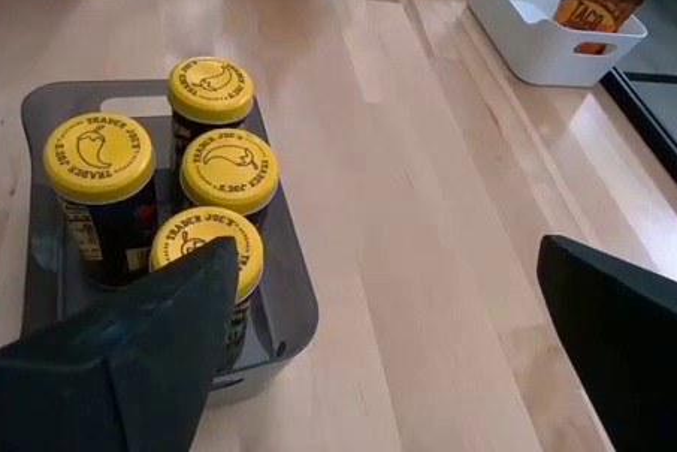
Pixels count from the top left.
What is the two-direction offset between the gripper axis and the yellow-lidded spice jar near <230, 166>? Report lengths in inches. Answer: The in-plane displacement from the gripper axis to the yellow-lidded spice jar near <230, 166> amounts to 2.6 in left and 1.0 in down.
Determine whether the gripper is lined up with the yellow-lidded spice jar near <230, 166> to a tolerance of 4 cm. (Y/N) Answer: N.
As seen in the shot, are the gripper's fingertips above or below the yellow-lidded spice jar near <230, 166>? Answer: The gripper's fingertips appear below the yellow-lidded spice jar near <230, 166> in the shot.
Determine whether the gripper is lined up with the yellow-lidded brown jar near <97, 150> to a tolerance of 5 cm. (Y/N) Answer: N.
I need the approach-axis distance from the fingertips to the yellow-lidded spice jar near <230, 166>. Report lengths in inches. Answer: Depth-wise, along the approach, the yellow-lidded spice jar near <230, 166> lies in front of the fingers by 5.5 in.
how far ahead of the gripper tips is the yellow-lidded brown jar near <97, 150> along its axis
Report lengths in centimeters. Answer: In the pointing direction, the distance still to close between the jaws and the yellow-lidded brown jar near <97, 150> is 13.1 cm.
